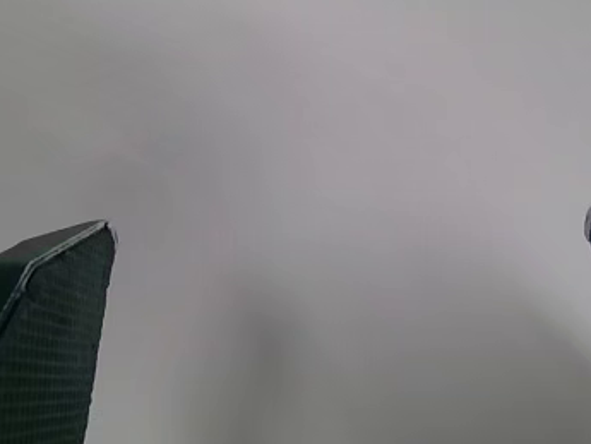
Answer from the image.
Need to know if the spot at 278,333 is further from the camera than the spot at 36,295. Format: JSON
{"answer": true}
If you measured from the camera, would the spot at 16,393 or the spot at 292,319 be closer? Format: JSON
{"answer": "spot at 16,393"}
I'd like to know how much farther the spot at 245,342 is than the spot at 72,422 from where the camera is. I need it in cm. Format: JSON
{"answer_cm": 6.5}
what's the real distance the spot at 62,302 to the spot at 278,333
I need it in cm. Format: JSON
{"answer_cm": 7.6}
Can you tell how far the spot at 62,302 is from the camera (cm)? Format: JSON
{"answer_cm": 8.1}
